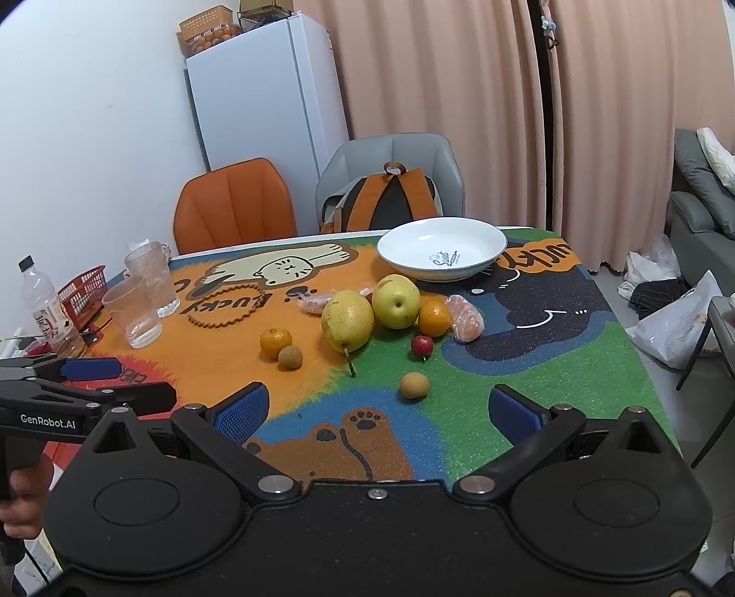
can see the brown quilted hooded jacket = No.
